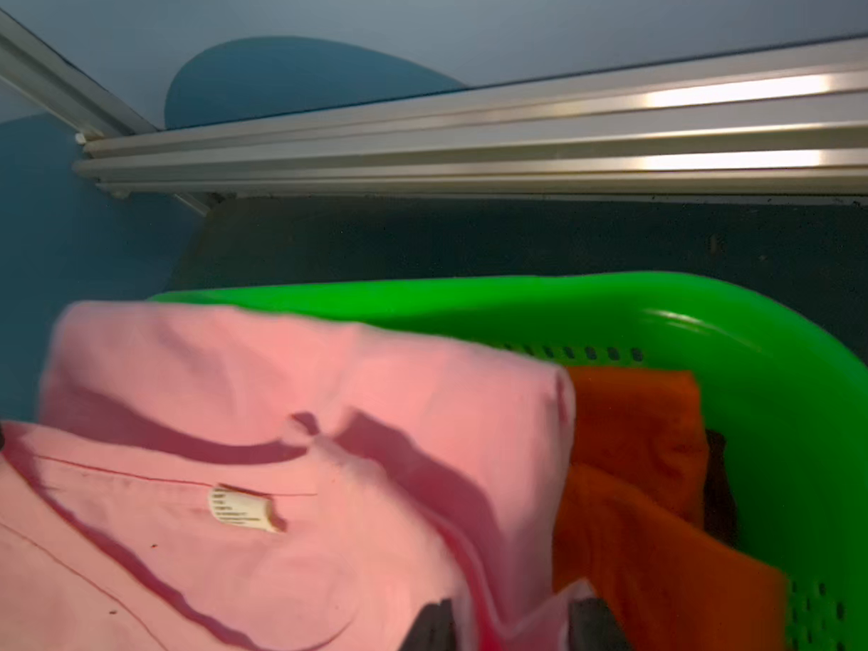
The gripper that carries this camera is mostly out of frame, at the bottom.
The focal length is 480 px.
[request] Looking at this frame, how far are the fingertips from the basket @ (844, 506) (cm)? Digits only.
[reply] 8.6
[request] What's the horizontal offset of the pink t-shirt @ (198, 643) from the tool tip in this view (cm)? Digits only. Use signs: + is right.
[reply] -12.1
[request] I'd like the distance from the camera to the pink t-shirt. Measure in cm. Digits only.
[reply] 19.2
